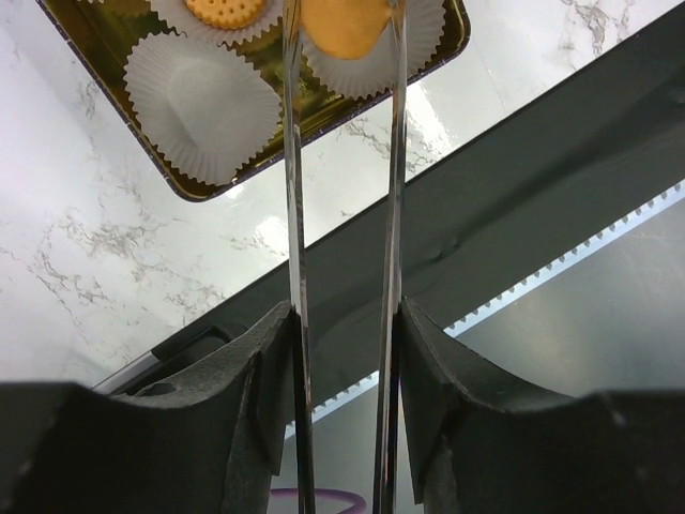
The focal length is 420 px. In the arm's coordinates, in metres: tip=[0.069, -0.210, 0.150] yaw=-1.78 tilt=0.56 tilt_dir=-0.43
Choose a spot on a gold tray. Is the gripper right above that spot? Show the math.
Gold tray: pixel (103, 34)
Going straight down, the gripper lands at: (316, 216)
Offset right in the picture: about -0.113 m
Offset up in the picture: about 0.108 m
Picture right, in the arm's axes = (cos(yaw), sin(yaw)) = (cos(-1.78), sin(-1.78)) = (-0.208, -0.978)
Picture up, in the arm's axes = (-sin(yaw), cos(yaw)) = (0.978, -0.208)
Move = offset right * picture right + offset up * picture up = -0.113 * (-0.208, -0.978) + 0.108 * (0.978, -0.208) = (0.129, 0.088) m
New position = tip + move = (0.069, -0.210) + (0.129, 0.088) = (0.198, -0.122) m
Length of the move = sqrt(0.129^2 + 0.088^2) = 0.156 m
Lined up (within 0.02 m)? 0.156 >= 0.02, so no
